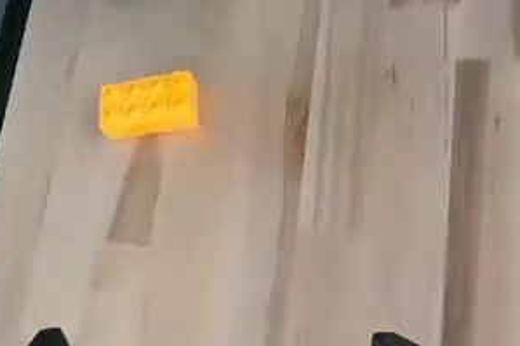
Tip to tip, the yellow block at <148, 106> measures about 6.6 centimetres.
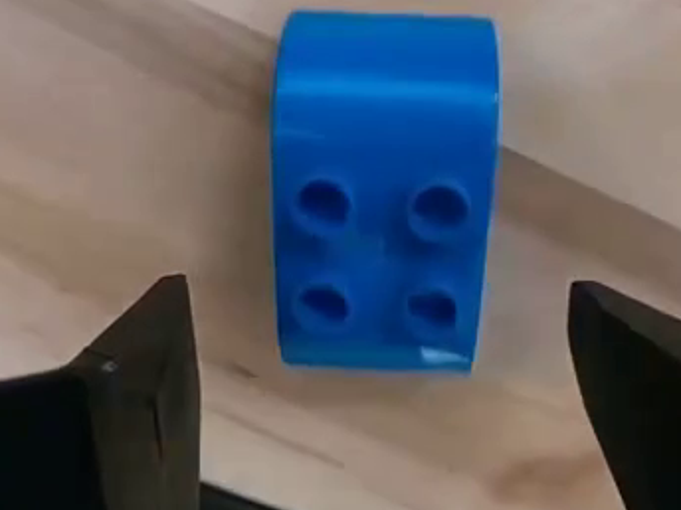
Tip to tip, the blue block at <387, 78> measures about 5.7 centimetres.
